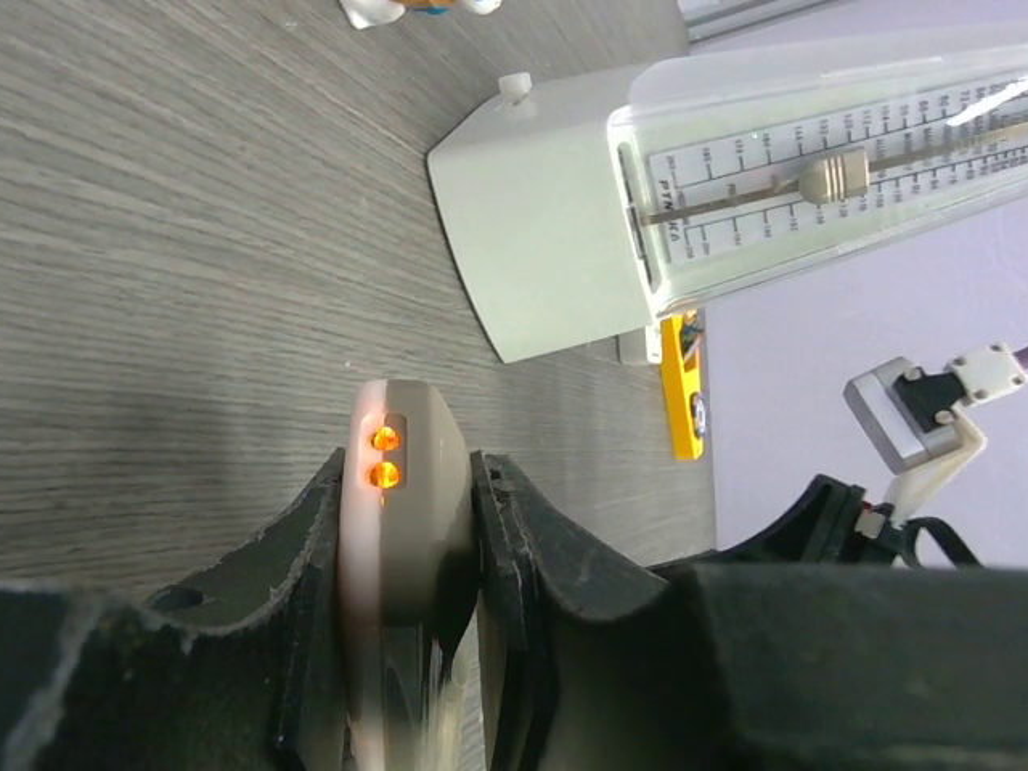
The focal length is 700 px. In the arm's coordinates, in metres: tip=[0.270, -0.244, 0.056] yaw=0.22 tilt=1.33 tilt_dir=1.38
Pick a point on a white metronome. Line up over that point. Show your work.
White metronome: at (651, 185)
Going straight down, the gripper lands at: (264, 482)
Offset right in the picture: about 0.101 m
Offset up in the picture: about 0.109 m
Picture right, in the arm's axes = (cos(yaw), sin(yaw)) = (cos(0.22), sin(0.22)) = (0.976, 0.218)
Picture up, in the arm's axes = (-sin(yaw), cos(yaw)) = (-0.218, 0.976)
Move = offset right * picture right + offset up * picture up = 0.101 * (0.976, 0.218) + 0.109 * (-0.218, 0.976) = (0.075, 0.128) m
Target = tip + move = (0.270, -0.244) + (0.075, 0.128) = (0.345, -0.116) m
Distance to move = sqrt(0.075^2 + 0.128^2) = 0.148 m
Lined up before moving (within 0.02 m)? 0.148 >= 0.02, so no
